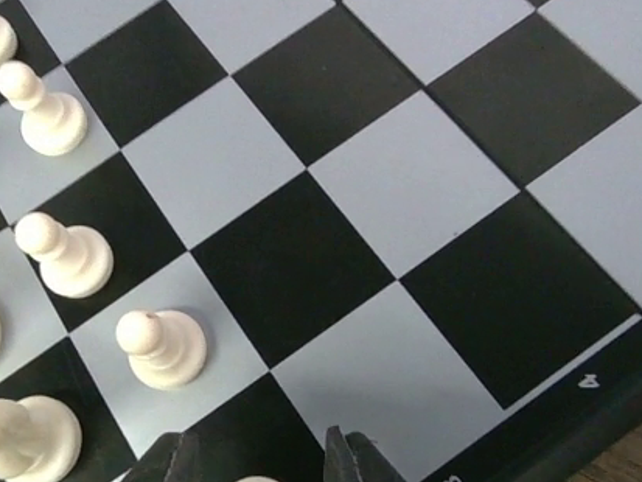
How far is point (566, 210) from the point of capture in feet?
0.422

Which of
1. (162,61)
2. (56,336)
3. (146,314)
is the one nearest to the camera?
(146,314)

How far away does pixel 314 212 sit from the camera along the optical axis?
0.431 ft

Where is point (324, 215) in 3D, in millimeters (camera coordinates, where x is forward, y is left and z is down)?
(131, 0, -5)

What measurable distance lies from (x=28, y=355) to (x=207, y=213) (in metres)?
0.049

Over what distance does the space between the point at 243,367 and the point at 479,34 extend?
0.302ft

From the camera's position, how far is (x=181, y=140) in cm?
13.9

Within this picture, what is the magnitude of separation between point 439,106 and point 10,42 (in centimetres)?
10.9

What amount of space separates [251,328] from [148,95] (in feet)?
0.208

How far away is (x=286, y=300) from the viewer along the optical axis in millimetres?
125

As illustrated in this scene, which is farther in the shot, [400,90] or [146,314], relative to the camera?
[400,90]

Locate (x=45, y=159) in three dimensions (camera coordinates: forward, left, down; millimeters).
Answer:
(140, 66, -20)

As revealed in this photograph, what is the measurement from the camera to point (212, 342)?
0.123 metres

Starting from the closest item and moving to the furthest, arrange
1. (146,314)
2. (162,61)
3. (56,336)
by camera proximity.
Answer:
(146,314), (56,336), (162,61)

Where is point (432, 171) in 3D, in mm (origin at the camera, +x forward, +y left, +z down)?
(133, -23, -15)

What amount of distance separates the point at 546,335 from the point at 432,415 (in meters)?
0.027

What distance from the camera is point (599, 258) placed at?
4.92 inches

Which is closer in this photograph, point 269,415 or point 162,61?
point 269,415

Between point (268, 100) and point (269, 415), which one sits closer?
point (269, 415)

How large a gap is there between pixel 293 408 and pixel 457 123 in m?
0.070

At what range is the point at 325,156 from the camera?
0.136 m

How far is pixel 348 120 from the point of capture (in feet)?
0.454

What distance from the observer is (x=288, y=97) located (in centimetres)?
14.1
